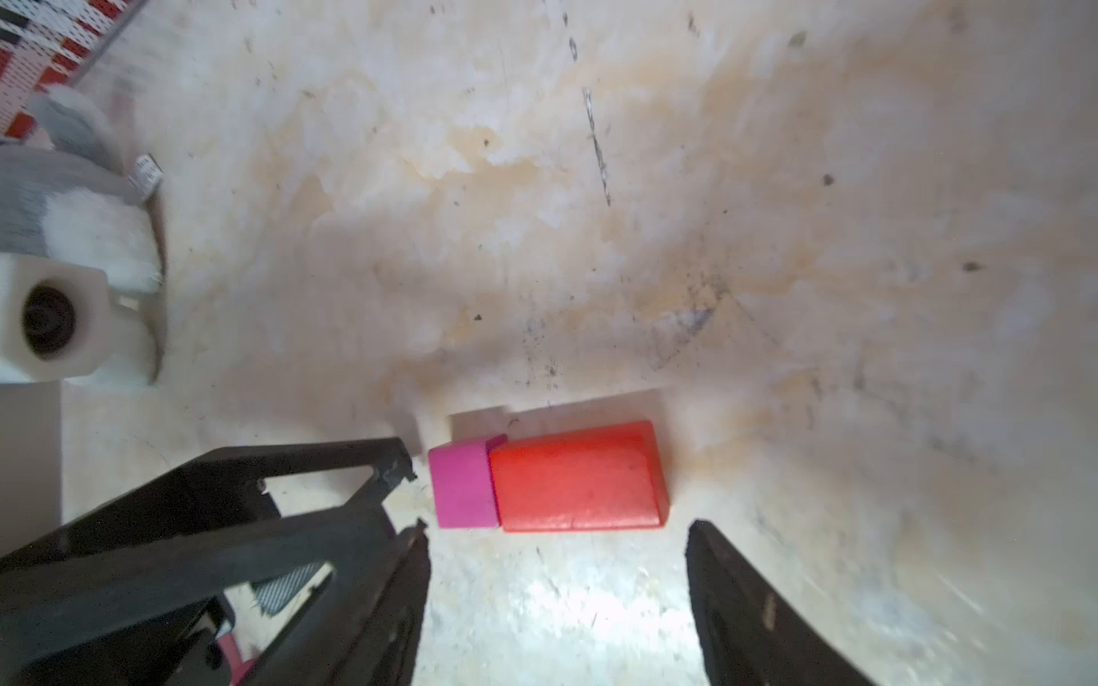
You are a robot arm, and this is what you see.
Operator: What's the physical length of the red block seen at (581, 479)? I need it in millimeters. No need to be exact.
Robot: 60 mm
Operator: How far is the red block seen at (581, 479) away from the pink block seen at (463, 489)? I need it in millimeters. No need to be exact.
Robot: 50 mm
